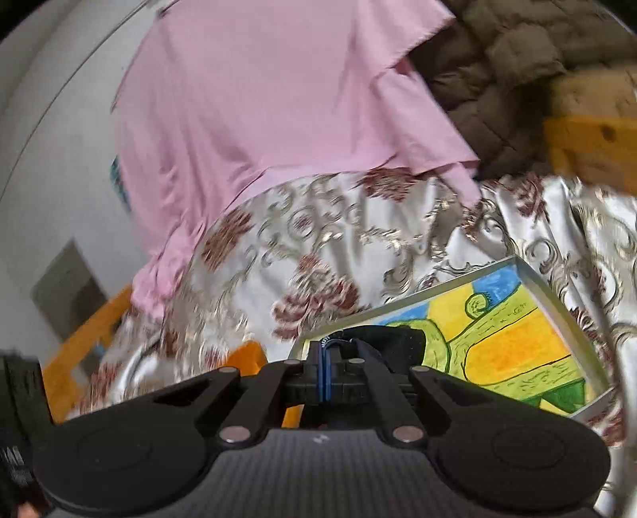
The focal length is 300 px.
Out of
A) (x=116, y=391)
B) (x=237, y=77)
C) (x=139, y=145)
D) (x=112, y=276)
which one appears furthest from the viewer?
(x=112, y=276)

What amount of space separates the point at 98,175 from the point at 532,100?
1.539 m

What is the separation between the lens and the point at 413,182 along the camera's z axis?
529mm

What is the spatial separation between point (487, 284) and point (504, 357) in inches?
4.91

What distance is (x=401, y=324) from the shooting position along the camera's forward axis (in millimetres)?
400

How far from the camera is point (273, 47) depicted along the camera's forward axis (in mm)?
719

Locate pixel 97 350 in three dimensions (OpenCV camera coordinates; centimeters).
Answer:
(-61.2, 19.8, 61.3)

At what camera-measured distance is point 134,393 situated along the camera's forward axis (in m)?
0.381

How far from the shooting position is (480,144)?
476 mm

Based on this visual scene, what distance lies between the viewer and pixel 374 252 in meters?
0.467

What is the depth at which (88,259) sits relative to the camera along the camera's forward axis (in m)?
1.195

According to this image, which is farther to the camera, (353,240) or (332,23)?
(332,23)

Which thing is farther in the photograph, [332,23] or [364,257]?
[332,23]

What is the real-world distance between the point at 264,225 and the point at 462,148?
0.432 meters

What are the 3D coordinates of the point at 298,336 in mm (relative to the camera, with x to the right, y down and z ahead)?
(-39, 97, 482)

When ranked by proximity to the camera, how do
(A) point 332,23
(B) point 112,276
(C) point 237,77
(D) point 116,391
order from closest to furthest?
(D) point 116,391 → (A) point 332,23 → (C) point 237,77 → (B) point 112,276

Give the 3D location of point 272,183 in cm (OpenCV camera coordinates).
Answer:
(-11.8, -21.9, 66.4)

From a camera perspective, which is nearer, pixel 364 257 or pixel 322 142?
pixel 364 257

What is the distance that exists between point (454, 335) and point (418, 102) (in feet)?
1.496

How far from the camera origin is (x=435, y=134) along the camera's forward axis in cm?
50.4

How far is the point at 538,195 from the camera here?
0.350 metres

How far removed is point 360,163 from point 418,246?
422 mm

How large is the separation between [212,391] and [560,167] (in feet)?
1.978
